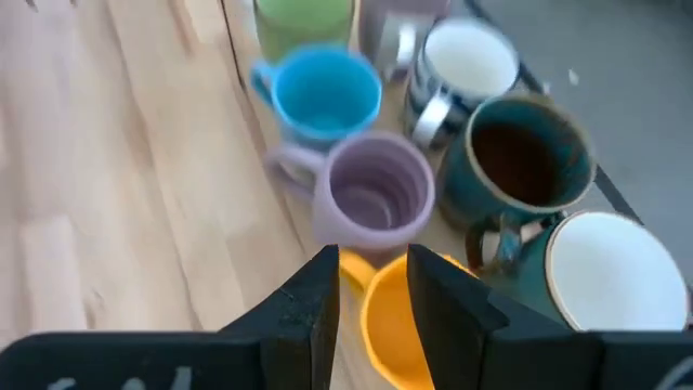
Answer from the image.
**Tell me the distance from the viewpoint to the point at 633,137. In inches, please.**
59.1 inches

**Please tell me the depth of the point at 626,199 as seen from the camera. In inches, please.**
54.1 inches

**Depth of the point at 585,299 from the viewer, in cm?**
22.3 centimetres

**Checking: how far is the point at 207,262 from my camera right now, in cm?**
35.7 centimetres

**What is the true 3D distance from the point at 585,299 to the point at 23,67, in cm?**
60.8 centimetres

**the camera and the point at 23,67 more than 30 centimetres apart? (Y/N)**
Y

